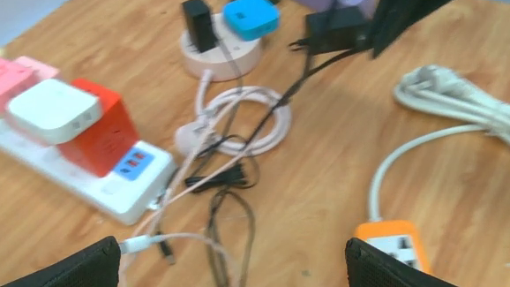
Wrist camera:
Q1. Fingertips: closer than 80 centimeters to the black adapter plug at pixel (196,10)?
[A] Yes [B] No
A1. [A] Yes

